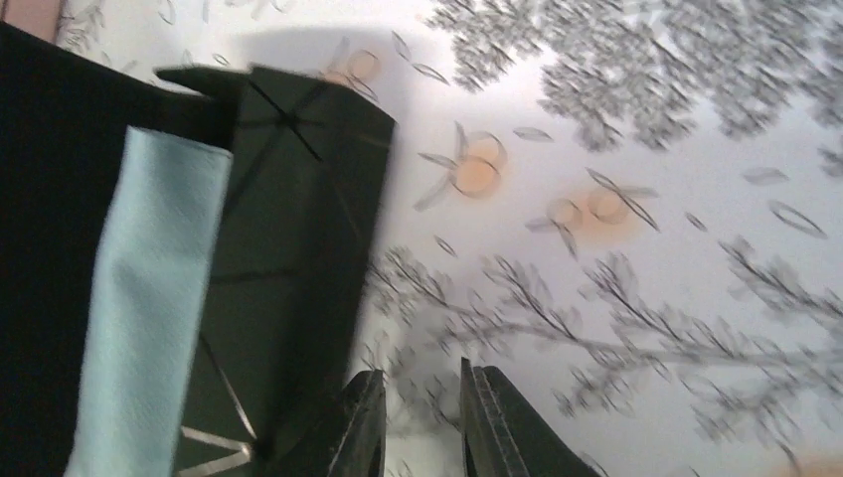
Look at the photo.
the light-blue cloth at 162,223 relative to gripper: 7 cm to the left, 3 cm up, 2 cm forward
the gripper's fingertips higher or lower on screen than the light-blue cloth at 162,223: lower
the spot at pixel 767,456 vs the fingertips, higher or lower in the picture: lower
